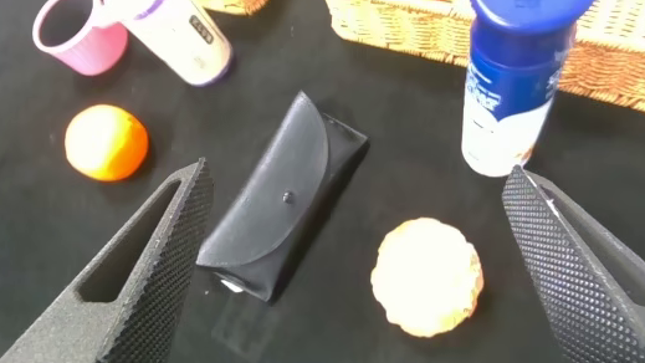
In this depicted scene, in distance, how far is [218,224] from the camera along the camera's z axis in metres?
0.369

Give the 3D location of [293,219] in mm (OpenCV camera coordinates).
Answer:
(-23, 31, 324)

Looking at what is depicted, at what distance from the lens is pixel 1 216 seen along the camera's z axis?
0.463 m

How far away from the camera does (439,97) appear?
345 mm

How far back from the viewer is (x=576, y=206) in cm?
10.7

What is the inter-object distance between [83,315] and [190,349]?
293 mm

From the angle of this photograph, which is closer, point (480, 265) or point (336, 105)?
point (480, 265)

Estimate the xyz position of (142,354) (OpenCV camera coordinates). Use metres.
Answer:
(-0.037, 0.035, 0.081)

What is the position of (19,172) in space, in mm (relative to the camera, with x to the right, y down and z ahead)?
(-360, -11, 480)

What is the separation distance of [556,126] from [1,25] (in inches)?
28.66

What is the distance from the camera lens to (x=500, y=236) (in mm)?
291

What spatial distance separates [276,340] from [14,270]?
318 mm

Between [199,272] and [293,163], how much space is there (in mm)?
133

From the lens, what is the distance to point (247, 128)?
0.398m

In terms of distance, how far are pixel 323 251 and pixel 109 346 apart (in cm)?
26.4

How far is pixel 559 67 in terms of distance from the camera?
0.620 feet

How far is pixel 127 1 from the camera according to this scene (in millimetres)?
347

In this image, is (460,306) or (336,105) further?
(336,105)

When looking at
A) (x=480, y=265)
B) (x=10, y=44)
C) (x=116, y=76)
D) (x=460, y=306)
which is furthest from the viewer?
(x=10, y=44)

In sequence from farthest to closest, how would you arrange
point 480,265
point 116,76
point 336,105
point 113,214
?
point 116,76 > point 113,214 > point 336,105 > point 480,265

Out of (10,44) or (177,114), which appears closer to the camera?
(177,114)

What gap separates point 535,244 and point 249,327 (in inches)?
10.66

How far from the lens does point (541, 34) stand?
0.530 ft
